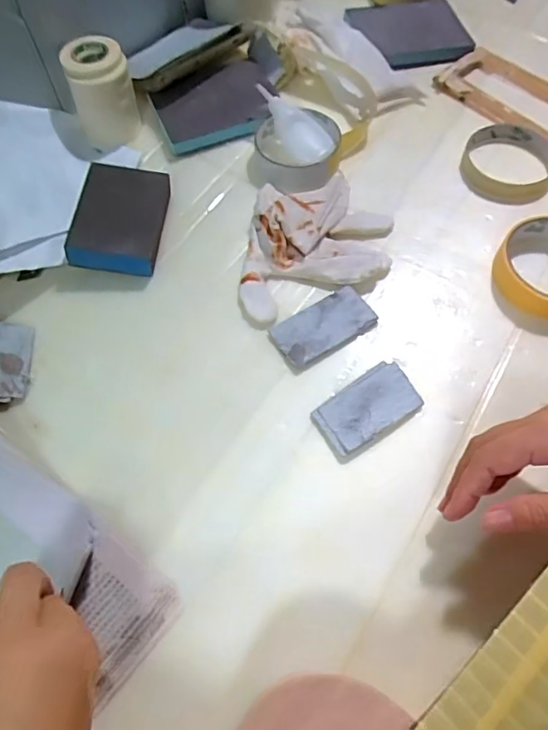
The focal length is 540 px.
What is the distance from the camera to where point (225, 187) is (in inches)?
20.01

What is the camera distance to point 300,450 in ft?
1.243

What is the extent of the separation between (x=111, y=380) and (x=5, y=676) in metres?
0.220

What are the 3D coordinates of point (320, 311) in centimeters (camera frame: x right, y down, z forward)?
(3.7, -4.2, 42.5)

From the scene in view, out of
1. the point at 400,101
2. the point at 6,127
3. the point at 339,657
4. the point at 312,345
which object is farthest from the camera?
the point at 400,101

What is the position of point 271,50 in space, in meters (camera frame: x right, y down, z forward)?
(-0.003, -0.336, 0.571)

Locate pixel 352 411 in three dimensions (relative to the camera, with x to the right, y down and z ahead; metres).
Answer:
(0.056, 0.034, 0.385)

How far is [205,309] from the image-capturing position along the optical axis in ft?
1.458

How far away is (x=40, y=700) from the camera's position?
0.229 m

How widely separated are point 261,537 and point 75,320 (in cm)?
23.0

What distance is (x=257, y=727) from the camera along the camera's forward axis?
249 mm

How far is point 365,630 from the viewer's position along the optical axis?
0.323 meters

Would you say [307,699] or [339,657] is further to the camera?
[339,657]

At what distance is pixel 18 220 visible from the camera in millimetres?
444

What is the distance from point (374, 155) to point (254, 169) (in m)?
0.115

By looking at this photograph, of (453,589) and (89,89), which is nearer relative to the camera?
(453,589)

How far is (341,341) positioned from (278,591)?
0.185 metres

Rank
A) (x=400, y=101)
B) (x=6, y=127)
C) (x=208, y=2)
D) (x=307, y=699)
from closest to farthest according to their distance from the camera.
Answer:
1. (x=307, y=699)
2. (x=6, y=127)
3. (x=400, y=101)
4. (x=208, y=2)

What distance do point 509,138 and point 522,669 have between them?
1.475ft

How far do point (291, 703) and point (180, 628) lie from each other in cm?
9.4

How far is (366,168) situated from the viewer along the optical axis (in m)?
0.504

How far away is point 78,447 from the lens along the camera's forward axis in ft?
1.247

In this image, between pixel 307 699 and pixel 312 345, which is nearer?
pixel 307 699
